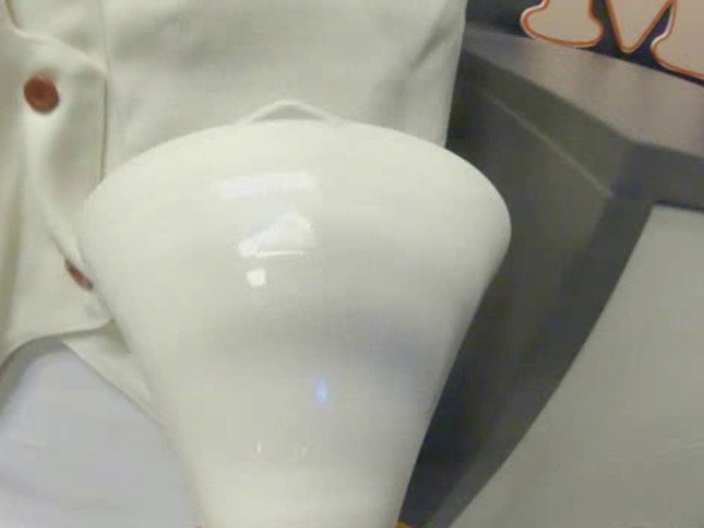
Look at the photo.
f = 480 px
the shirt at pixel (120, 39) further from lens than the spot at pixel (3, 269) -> Nope.
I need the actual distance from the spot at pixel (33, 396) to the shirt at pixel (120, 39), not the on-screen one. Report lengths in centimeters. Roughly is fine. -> 15 centimeters.
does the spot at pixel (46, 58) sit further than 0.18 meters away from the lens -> Nope.
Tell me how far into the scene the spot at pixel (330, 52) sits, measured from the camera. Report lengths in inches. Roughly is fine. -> 5 inches.
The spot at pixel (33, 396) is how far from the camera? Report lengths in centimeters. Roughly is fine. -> 15 centimeters.
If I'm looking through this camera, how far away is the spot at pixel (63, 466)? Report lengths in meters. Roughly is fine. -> 0.17 meters.
